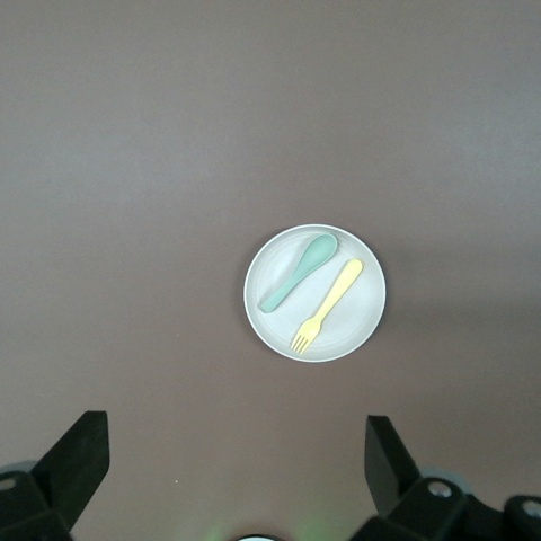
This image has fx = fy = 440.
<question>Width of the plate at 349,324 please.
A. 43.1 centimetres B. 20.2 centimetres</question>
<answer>B</answer>
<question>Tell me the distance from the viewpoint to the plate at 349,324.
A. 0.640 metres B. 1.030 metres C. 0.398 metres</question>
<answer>A</answer>
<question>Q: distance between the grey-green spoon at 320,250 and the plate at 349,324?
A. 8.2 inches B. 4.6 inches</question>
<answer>B</answer>
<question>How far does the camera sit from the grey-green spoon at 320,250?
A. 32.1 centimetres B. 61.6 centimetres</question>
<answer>B</answer>
